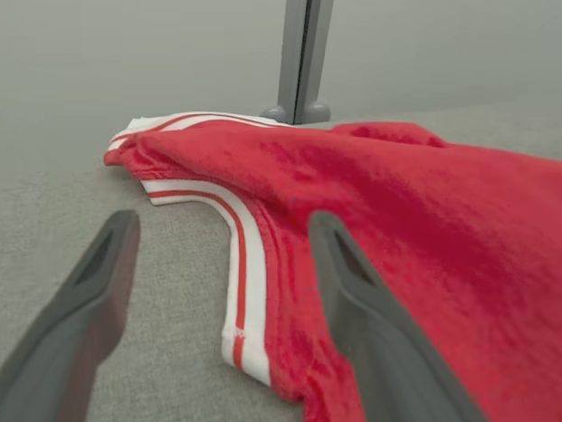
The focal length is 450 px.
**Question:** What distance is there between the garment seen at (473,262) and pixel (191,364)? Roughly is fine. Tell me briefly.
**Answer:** Around 11cm, point to point.

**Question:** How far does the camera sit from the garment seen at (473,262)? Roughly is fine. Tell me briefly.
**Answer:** About 17cm.

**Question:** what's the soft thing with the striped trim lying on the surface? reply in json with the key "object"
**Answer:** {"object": "piece of clothing"}

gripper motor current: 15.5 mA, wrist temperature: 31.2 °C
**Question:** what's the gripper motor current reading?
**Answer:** the gripper motor current is 15.5 mA.

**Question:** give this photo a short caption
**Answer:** gripper over a red garment

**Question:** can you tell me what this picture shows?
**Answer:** a red garment with white and red striped trim lies crumpled on a grey surface, with two gripper fingers reaching in from the bottom of the view.

